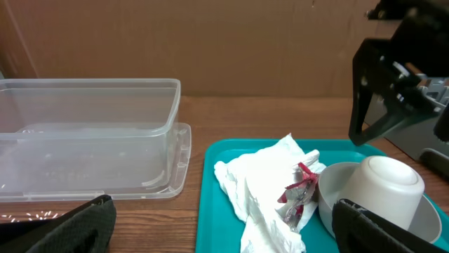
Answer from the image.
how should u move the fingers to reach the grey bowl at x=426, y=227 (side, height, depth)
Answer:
I'd say 8.3 in to the right, 5.0 in down and 3.8 in forward.
